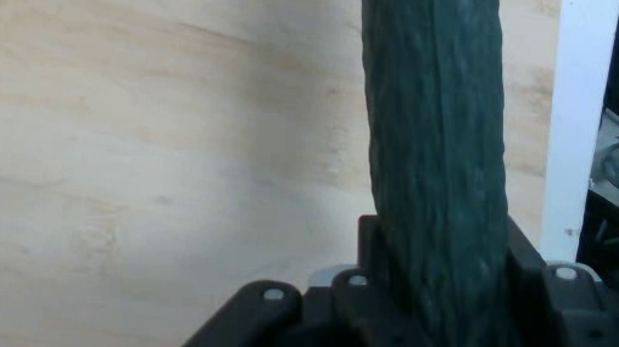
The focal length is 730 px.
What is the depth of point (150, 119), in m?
0.264
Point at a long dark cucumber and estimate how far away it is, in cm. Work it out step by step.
Location: (430, 4)
Opposite edges: (371, 127), (502, 119)
Span in the image = √((502 − 371)² + (127 − 119)²) = 131 px
Physical span ≈ 3.0 cm
Distance from the camera = focal length × physical span / span in the image = 730 × 3.0 / 131 = 16.7 cm
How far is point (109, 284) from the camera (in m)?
0.247
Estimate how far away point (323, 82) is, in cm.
28.7
